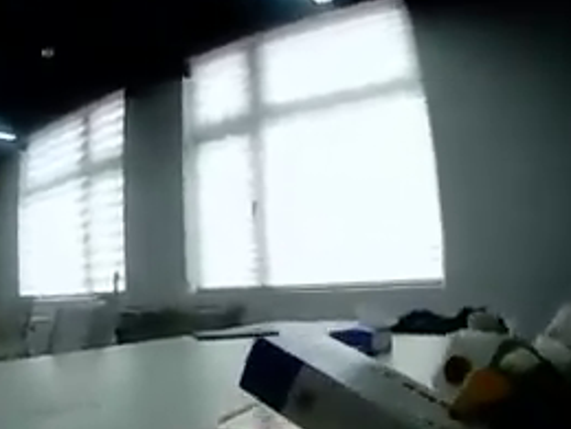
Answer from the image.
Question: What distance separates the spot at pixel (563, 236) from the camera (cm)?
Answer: 213.5 cm

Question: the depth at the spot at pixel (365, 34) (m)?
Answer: 2.885 m

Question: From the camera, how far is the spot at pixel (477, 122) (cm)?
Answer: 244.9 cm

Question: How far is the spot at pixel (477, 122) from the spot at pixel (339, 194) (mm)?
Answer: 957 mm

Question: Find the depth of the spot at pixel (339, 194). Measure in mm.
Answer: 2855 mm

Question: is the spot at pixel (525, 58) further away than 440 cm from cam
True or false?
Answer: false

